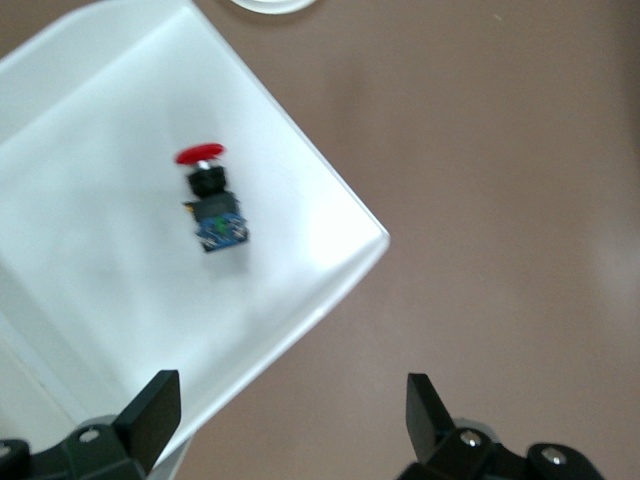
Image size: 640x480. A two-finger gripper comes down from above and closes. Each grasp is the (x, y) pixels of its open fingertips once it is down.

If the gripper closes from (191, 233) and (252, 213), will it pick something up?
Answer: Yes

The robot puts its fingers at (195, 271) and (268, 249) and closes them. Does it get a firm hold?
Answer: No

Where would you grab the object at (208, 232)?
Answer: [[177, 212], [250, 191]]

